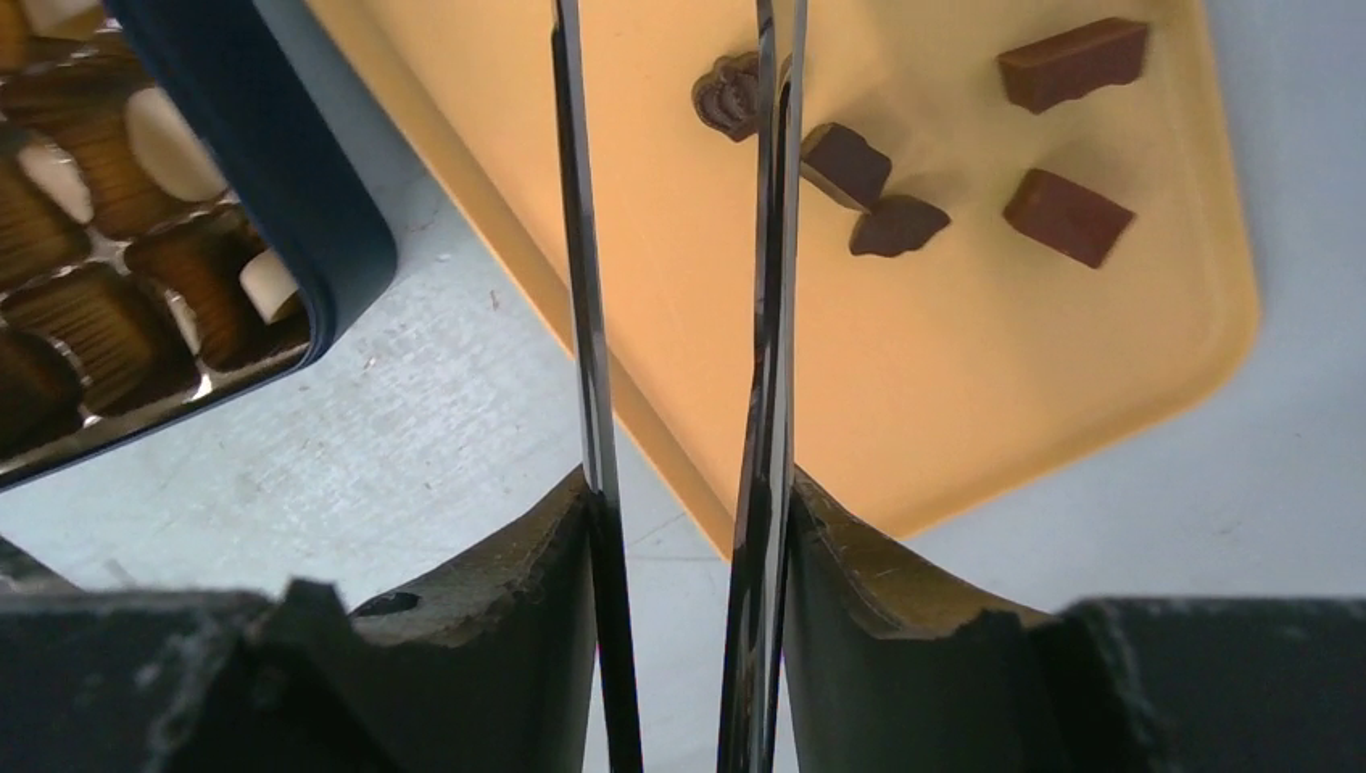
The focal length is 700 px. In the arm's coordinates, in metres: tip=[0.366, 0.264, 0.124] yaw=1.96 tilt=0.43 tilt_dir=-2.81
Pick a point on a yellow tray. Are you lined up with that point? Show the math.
Yellow tray: at (993, 358)
Going straight down, the gripper lands at: (680, 300)
Gap right in the picture ≈ 0.119 m
Gap up in the picture ≈ -0.027 m
Picture right, in the arm's axes = (cos(yaw), sin(yaw)) = (cos(1.96), sin(1.96)) = (-0.379, 0.925)
Picture up, in the arm's axes = (-sin(yaw), cos(yaw)) = (-0.925, -0.379)
Move = gap right × picture right + gap up × picture up = 0.119 × (-0.379, 0.925) + (-0.027) × (-0.925, -0.379) = (-0.020, 0.120) m
Target = tip + move = (0.366, 0.264) + (-0.020, 0.120) = (0.346, 0.384) m
Distance to move = √((-0.020)² + 0.120²) = 0.122 m
Lined up (within 0.02 m)? 0.122 ≥ 0.02, so no
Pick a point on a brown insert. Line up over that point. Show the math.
Brown insert: at (87, 310)
Going straight down, the gripper lands at: (680, 300)
Gap right in the picture ≈ -0.187 m
Gap up in the picture ≈ 0.012 m
Picture right, in the arm's axes = (cos(yaw), sin(yaw)) = (cos(1.96), sin(1.96)) = (-0.379, 0.925)
Picture up, in the arm's axes = (-sin(yaw), cos(yaw)) = (-0.925, -0.379)
Move = gap right × picture right + gap up × picture up = -0.187 × (-0.379, 0.925) + 0.012 × (-0.925, -0.379) = (0.060, -0.178) m
Target = tip + move = (0.366, 0.264) + (0.060, -0.178) = (0.426, 0.086) m
Distance to move = √(0.060² + (-0.178)²) = 0.188 m
Lined up before the move (within 0.02 m)? 0.188 ≥ 0.02, so no
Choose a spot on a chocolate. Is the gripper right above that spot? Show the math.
Chocolate: at (1088, 60)
Going straight down, the gripper lands at: (680, 300)
Gap right in the picture ≈ 0.119 m
Gap up in the picture ≈ 0.078 m
Picture right, in the arm's axes = (cos(yaw), sin(yaw)) = (cos(1.96), sin(1.96)) = (-0.379, 0.925)
Picture up, in the arm's axes = (-sin(yaw), cos(yaw)) = (-0.925, -0.379)
Move = gap right × picture right + gap up × picture up = 0.119 × (-0.379, 0.925) + 0.078 × (-0.925, -0.379) = (-0.117, 0.081) m
Target = tip + move = (0.366, 0.264) + (-0.117, 0.081) = (0.249, 0.345) m
Distance to move = √((-0.117)² + 0.081²) = 0.142 m
Lined up (within 0.02 m)? 0.142 ≥ 0.02, so no
